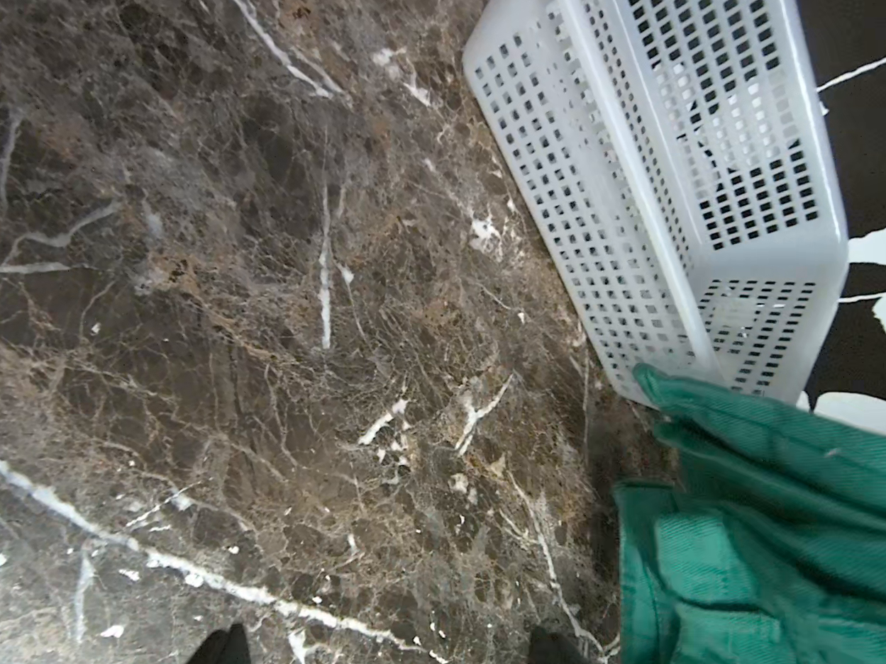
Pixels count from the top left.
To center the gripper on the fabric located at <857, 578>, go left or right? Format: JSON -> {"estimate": "right"}
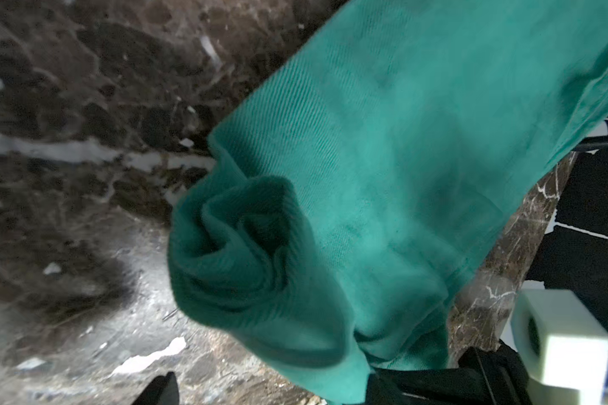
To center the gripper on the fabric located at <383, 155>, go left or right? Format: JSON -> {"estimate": "right"}
